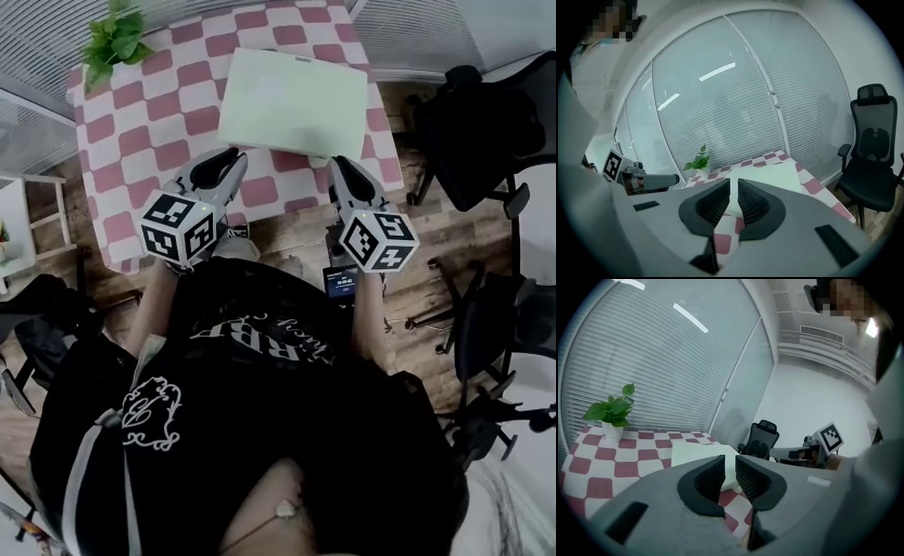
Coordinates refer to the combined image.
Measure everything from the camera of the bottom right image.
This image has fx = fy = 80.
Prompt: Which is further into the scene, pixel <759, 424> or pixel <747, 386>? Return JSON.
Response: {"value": "pixel <759, 424>"}

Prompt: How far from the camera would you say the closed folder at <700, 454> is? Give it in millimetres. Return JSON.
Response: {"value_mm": 321}

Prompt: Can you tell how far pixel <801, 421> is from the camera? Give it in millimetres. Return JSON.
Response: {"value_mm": 1327}

